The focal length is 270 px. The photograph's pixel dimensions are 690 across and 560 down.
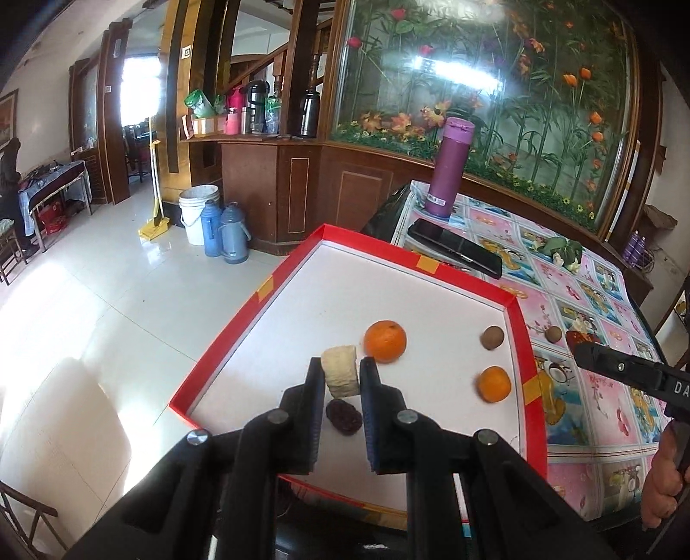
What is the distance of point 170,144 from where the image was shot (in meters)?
1.452

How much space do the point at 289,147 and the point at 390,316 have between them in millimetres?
1343

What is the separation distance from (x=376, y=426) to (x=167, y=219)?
236.5 cm

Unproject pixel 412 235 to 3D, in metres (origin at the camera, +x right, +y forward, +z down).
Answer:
(0.114, 0.411, -0.099)

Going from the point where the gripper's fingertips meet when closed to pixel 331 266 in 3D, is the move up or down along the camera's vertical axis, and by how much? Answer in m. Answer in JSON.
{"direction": "up", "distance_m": 0.069}

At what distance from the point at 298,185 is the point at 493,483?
1578 millimetres

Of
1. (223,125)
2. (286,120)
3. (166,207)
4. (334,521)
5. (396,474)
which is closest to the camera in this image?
(334,521)

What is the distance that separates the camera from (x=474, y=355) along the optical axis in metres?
0.235

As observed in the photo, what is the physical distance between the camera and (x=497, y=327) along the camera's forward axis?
240mm

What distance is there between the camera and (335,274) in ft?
0.944

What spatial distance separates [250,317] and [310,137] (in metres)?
1.489

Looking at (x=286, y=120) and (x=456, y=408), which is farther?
(x=286, y=120)

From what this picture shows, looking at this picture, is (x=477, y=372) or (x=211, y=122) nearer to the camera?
(x=477, y=372)

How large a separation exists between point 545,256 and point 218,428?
69.8 cm

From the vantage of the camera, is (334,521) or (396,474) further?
(396,474)

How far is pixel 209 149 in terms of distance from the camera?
1603mm

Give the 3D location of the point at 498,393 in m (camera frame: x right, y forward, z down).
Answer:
(0.129, 0.180, 0.080)

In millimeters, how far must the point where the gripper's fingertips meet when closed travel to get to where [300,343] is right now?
87

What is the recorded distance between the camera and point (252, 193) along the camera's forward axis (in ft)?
4.772

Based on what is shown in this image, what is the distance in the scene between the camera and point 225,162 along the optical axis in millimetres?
1369

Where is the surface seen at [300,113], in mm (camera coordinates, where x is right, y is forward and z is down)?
(-243, 1303, -1106)

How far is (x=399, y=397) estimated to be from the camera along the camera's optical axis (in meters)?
0.091

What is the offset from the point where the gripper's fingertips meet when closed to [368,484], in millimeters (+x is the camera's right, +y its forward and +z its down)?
(17, 5, 84)

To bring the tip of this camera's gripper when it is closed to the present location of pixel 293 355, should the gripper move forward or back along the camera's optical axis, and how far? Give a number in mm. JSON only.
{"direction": "forward", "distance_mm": 71}

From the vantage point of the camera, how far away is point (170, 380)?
92.3 centimetres

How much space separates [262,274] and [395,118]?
1.165 meters

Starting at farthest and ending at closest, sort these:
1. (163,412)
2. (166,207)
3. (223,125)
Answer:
(166,207)
(223,125)
(163,412)
